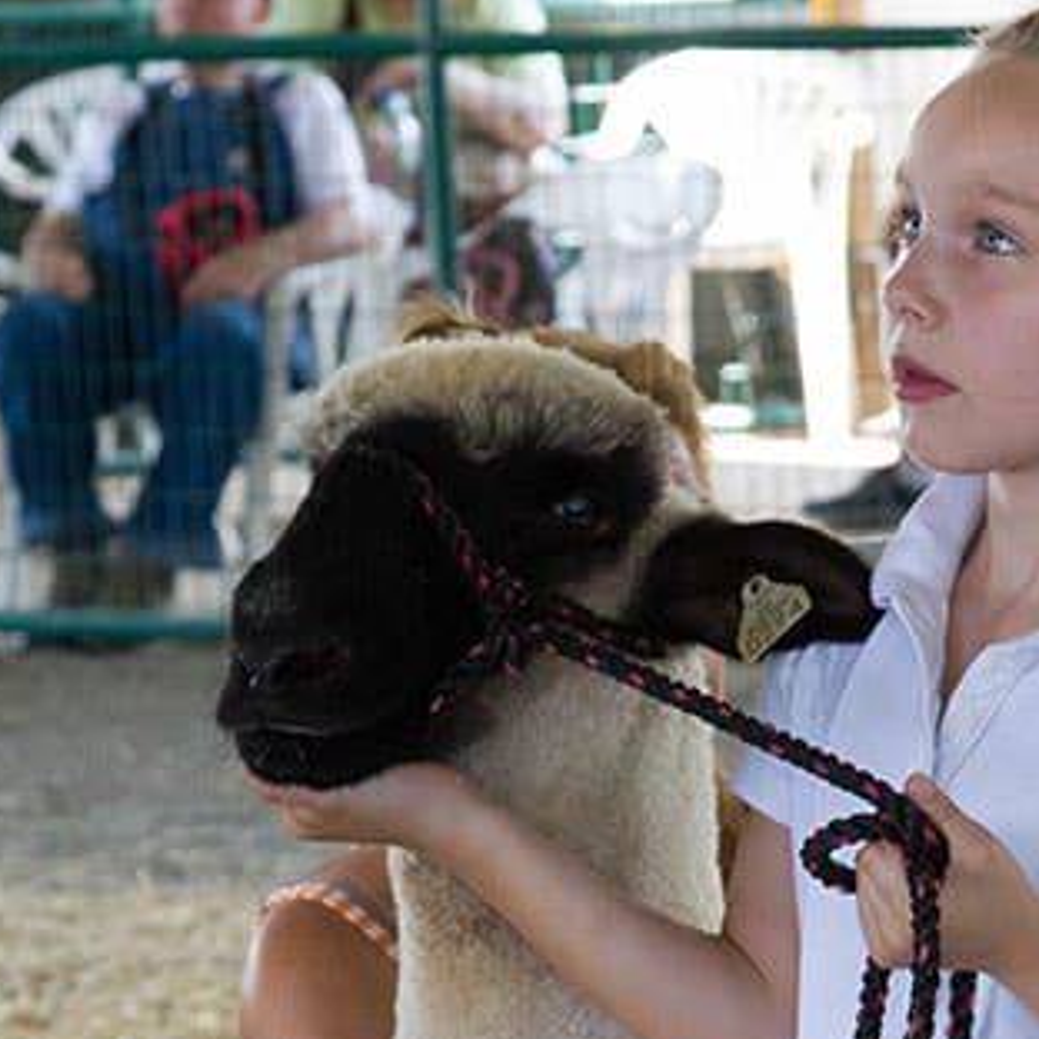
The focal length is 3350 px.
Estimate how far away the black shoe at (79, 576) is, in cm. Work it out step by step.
Edges: (75, 550), (75, 611)
Physical span across the line of sight ≈ 15.0 cm
Span in pixels = 611 - 550 = 61 px
Distance = focal length * physical span / span in pixels = 3350 * 15.0 / 61 = 823.8 cm
